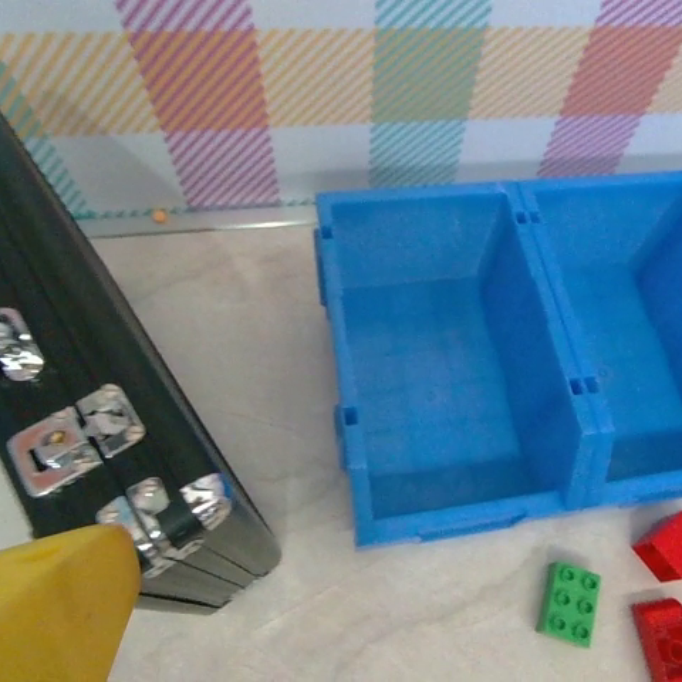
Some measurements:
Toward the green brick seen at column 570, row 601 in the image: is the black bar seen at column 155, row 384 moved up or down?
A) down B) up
A
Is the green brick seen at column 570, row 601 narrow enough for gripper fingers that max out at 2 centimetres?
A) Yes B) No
B
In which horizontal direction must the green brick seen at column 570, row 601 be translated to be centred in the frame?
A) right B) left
B
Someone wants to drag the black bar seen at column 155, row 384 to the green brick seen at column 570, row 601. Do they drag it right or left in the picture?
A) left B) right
B
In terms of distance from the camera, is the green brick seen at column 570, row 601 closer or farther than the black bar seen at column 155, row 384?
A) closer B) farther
B
